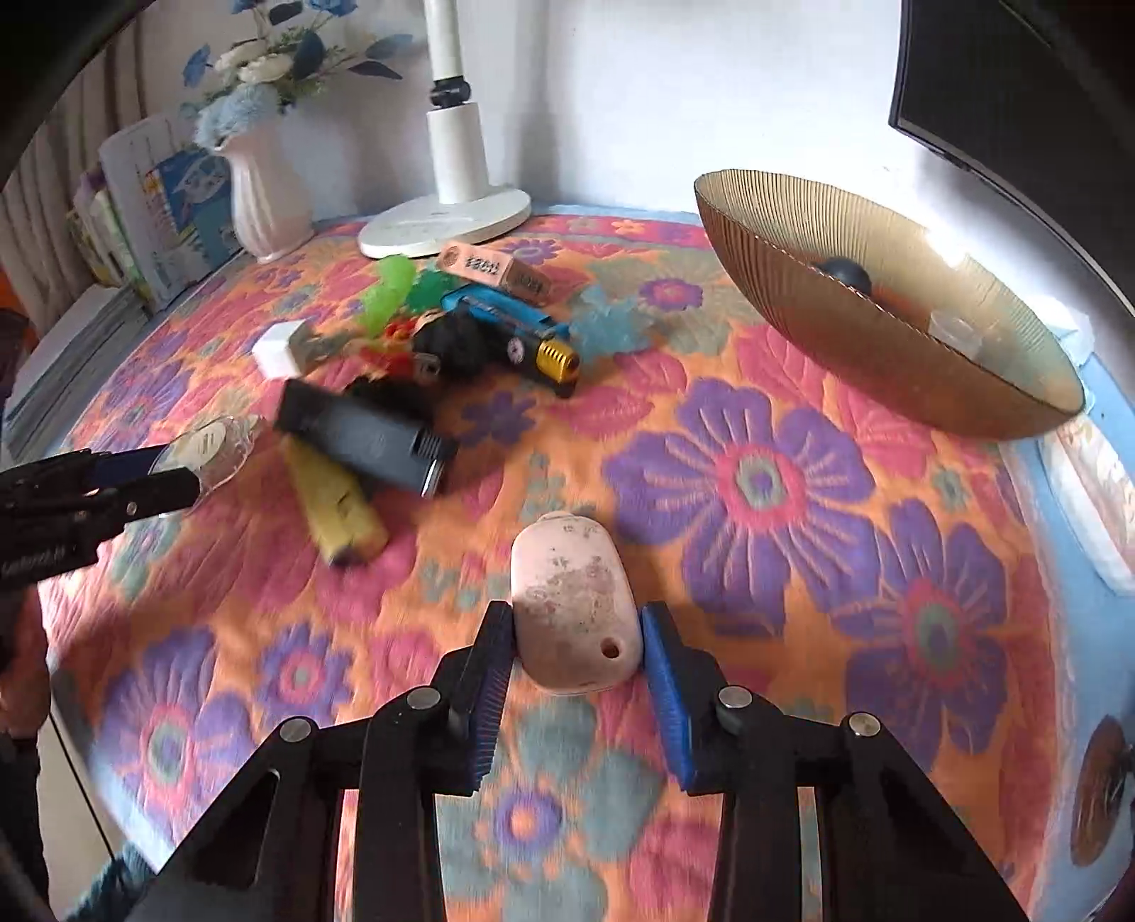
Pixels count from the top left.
Relative position in the image: is the ribbed amber bowl at (887, 320) right or left of the pinkish oval case at (575, 603)?
1: left
2: right
2: right
Looking at this image, is the pinkish oval case at (575, 603) narrow enough for a gripper whose fingers open to 5.2 centimeters?
1: No
2: Yes
2: Yes
For the ribbed amber bowl at (887, 320) to reach the pinkish oval case at (575, 603), which vertical direction in the image does it need to move?
1: up
2: down
2: down
